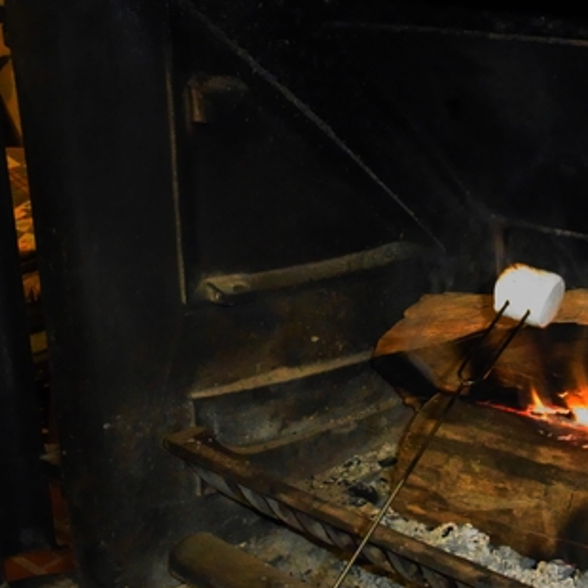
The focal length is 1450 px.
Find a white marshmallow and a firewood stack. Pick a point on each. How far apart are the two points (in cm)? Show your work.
White marshmallow: at (530, 294), depth ≈ 74.3 cm
Firewood stack: at (587, 469), depth ≈ 81.5 cm
Difference across the image ≈ 10.3 cm
Depth difference = 81.5 - 74.3 = 7.2 cm
Distance = sqrt(difference across the image^2 + depth difference^2) = sqrt(10.3^2 + 7.2^2) = 12.6 cm
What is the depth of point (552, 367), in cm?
82.6
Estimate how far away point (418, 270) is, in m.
0.94
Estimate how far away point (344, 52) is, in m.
0.83
